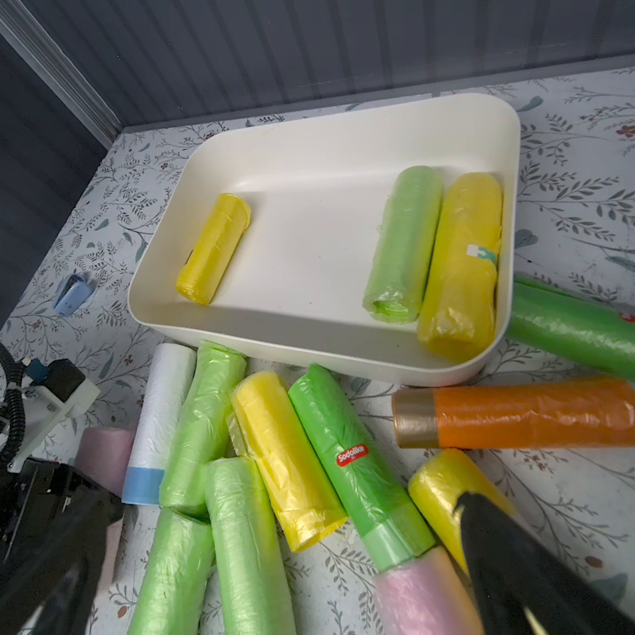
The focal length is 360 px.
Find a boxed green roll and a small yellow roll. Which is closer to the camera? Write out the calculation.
Boxed green roll: pixel (405, 242), depth ≈ 32.1 cm
Small yellow roll: pixel (215, 247), depth ≈ 42.1 cm
Compare the depths: 32.1 < 42.1
Closer to the camera: boxed green roll
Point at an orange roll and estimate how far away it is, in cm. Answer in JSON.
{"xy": [526, 415], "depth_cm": 23.9}
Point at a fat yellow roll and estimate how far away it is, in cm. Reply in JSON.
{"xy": [462, 264], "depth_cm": 29.0}
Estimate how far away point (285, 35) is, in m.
0.493
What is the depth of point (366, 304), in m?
0.322
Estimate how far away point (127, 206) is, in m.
0.608
